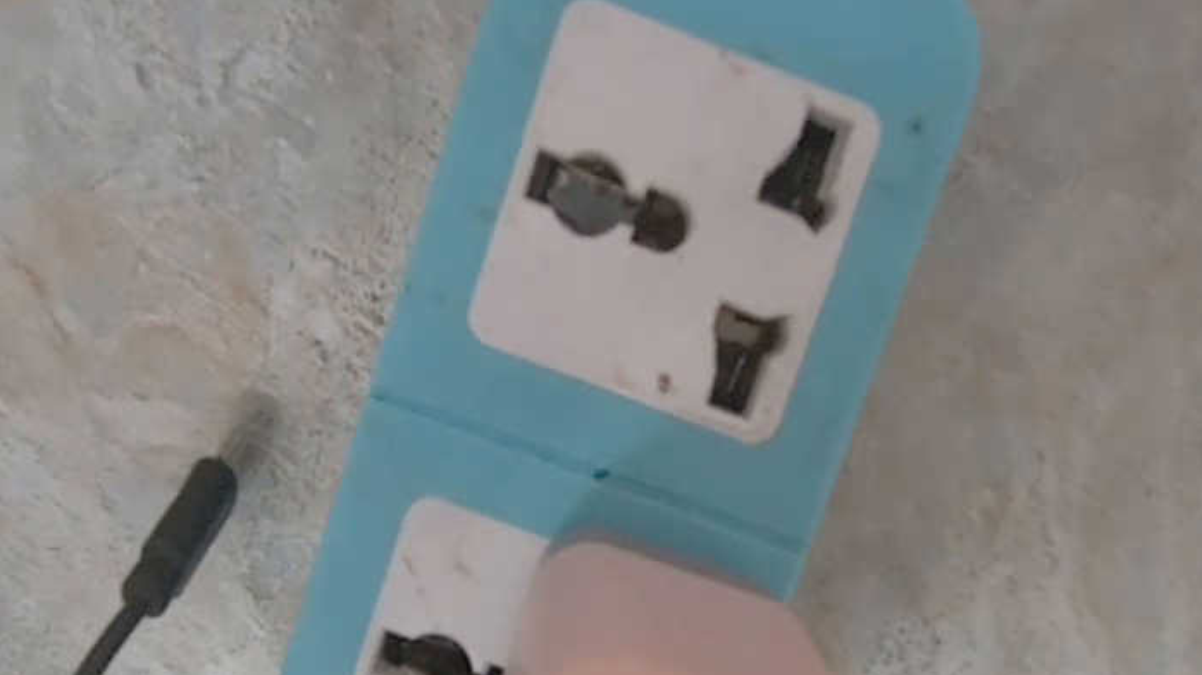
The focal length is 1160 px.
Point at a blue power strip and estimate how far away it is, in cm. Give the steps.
Location: (488, 429)
Edge pixels: (371, 394), (810, 541)
Apparent span = √((810 − 371)² + (541 − 394)²) = 463 px
Actual span ≈ 4.8 cm
Depth = focal length × actual span / apparent span = 1160 × 4.8 / 463 = 12.0 cm
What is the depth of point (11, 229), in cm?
14.8
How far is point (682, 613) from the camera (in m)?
0.097
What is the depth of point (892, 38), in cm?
11.6
